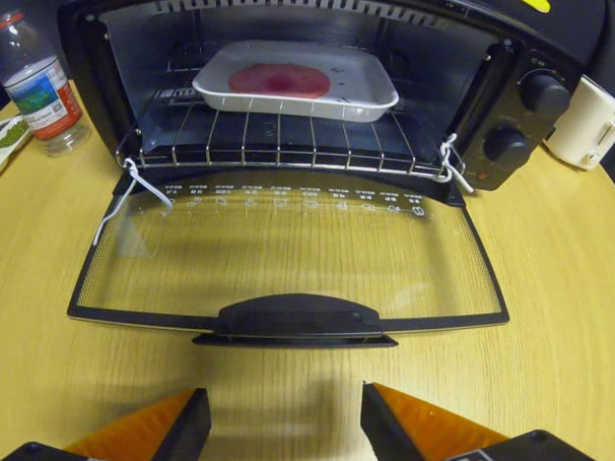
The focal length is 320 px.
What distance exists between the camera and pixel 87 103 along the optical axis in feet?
0.578

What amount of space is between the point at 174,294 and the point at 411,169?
204 millimetres

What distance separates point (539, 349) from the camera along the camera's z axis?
0.659 feet

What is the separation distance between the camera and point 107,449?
0.220ft

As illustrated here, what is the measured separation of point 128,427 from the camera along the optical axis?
8.7 centimetres

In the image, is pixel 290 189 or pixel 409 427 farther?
pixel 290 189

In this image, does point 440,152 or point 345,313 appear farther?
point 440,152

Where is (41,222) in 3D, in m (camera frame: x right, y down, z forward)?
(-0.238, -0.017, 0.220)

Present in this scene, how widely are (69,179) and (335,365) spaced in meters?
0.303

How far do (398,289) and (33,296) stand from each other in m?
0.281

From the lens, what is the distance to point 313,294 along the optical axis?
20.6 centimetres

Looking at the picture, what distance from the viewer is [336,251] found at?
0.759 feet

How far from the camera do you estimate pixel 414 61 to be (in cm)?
28.4

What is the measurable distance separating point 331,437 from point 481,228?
0.232 m

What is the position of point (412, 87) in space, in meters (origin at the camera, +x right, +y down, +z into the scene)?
(0.111, -0.174, 0.295)

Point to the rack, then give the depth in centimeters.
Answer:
[276,143], 23.8 centimeters

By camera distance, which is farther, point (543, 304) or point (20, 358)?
point (543, 304)

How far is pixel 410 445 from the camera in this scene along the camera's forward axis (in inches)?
3.18
